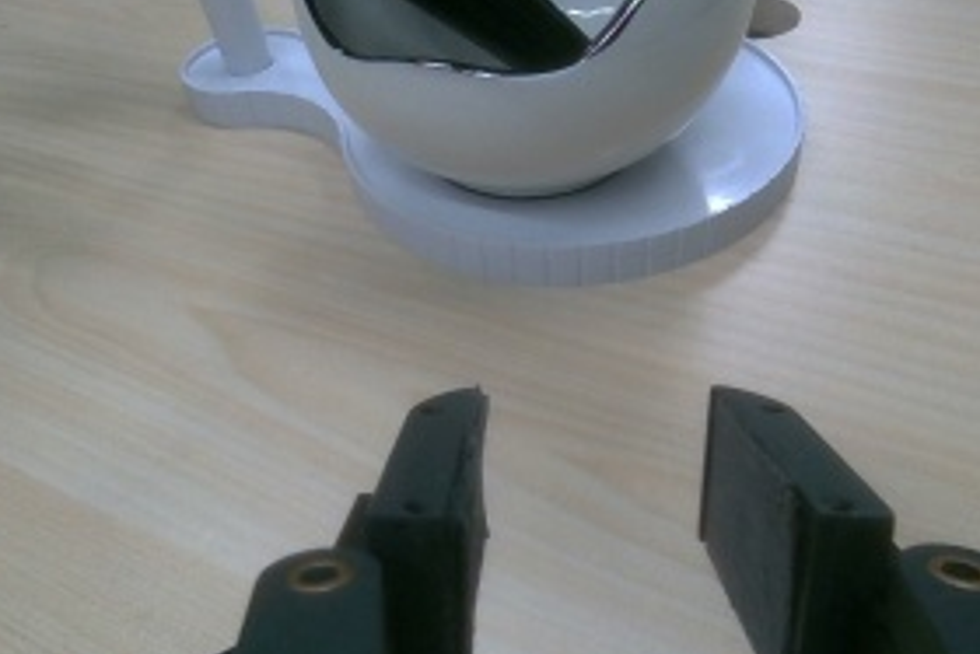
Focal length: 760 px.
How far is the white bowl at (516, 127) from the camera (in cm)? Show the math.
True span: about 10.9 cm
Edge pixels: (327, 87), (715, 87)
Apparent span = 715 - 327 = 388 px
Depth = focal length * true span / apparent span = 760 * 10.9 / 388 = 21.4 cm
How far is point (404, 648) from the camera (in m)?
0.08
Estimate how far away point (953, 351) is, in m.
0.21
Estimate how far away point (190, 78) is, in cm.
31.7
